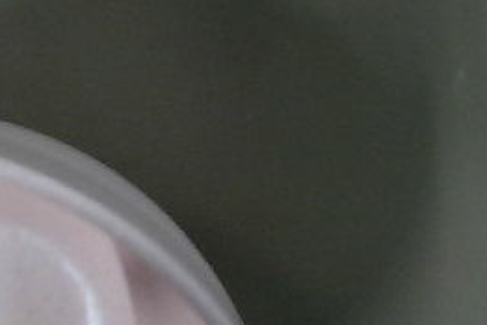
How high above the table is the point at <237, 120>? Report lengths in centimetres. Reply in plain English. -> The point at <237, 120> is 0.0cm above the table.
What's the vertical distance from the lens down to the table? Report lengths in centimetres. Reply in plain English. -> The camera is 15.6cm above the table.
